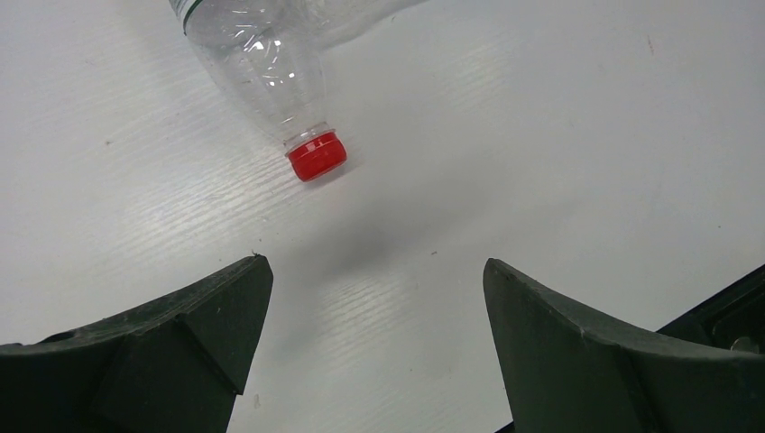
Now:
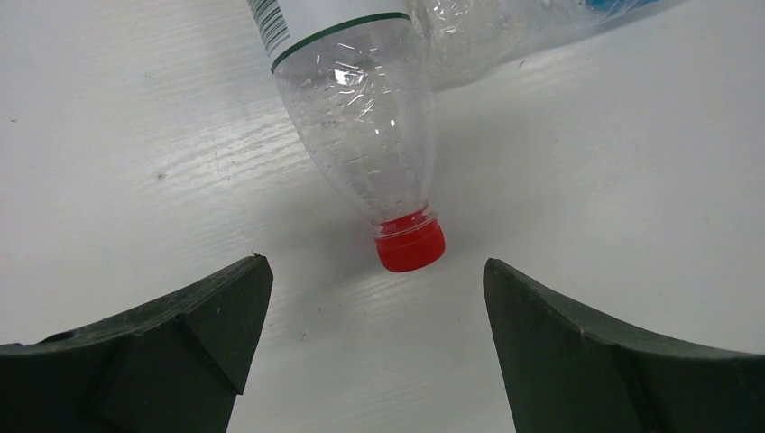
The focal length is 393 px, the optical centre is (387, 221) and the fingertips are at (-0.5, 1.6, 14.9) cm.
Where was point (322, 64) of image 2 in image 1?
[229, 32]
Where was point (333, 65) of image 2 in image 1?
[235, 30]
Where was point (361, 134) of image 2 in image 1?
[272, 89]
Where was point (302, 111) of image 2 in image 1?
[222, 74]
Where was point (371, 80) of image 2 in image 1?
[270, 44]
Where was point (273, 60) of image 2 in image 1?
[183, 20]
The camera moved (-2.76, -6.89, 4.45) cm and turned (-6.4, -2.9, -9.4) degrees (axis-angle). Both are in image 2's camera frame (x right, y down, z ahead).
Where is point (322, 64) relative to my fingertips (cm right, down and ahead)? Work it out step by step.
Match in image 1: (229, 32)
Lens distortion: small
Without the rotation = (229, 32) rotated by (6.4, 2.9, 9.4) degrees = (280, -45)
Parallax in y = -45 - 64 = -109 px
Pixels from centre = -45 - 221 = -266 px
Depth = (focal length * move down - pixels from centre * move ahead) / parallax = (393 * (-6.89) - (-266) * 4.45) / (-109) = (-2707.77 - (-1183.7)) / (-109) = -1524.07 / (-109) = 14.0 cm
Right of the camera = (x - centre x) * depth / focal length = (322 - 387) * 14.0 / 393 = -2.3 cm
Down from the camera = (y - centre y) * depth / focal length = (64 - 221) * 14.0 / 393 = -5.6 cm
From the fingertips = (right, down, depth) - fingertips = (-2.3, -5.6, 14.0) - (-0.5, 1.6, 14.9) = (-1.8, -7.2, -0.9) cm
If I closed now, would that point be between the fingertips? no
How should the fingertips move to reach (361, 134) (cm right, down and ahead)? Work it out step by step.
Match in image 1: (272, 89)
Lens distortion: small
Without the rotation = (272, 89) rotated by (6.4, 2.9, 9.4) degrees = (316, 24)
Parallax in y = 24 - 134 = -110 px
Pixels from centre = 24 - 221 = -197 px
Depth = (focal length * move down - pixels from centre * move ahead) / parallax = (393 * (-6.89) - (-197) * 4.45) / (-110) = (-2707.77 - (-876.65)) / (-110) = -1831.12 / (-110) = 16.6 cm
Right of the camera = (x - centre x) * depth / focal length = (361 - 387) * 16.6 / 393 = -1.1 cm
Down from the camera = (y - centre y) * depth / focal length = (134 - 221) * 16.6 / 393 = -3.7 cm
From the fingertips = (right, down, depth) - fingertips = (-1.1, -3.7, 16.6) - (-0.5, 1.6, 14.9) = (-0.6, -5.3, 1.7) cm
If I closed now, would that point be between the fingertips? no
